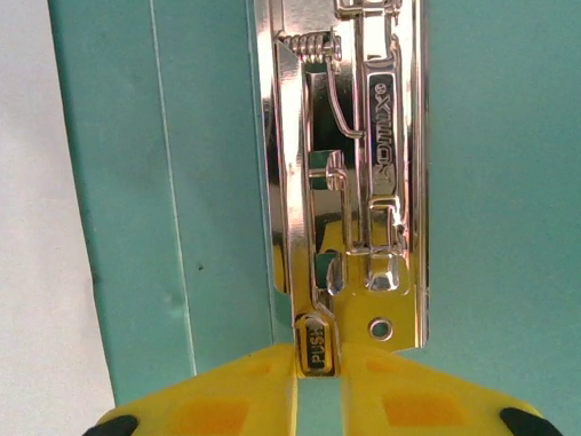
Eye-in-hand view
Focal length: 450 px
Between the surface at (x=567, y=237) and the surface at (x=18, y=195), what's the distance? 4.8 inches
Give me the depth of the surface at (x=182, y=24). 3.6 inches
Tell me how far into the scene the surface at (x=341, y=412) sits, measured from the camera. 4.3 inches
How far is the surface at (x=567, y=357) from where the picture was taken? 4.1 inches
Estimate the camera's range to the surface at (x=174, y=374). 4.3 inches
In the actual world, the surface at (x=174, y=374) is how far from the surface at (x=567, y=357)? 3.7 inches
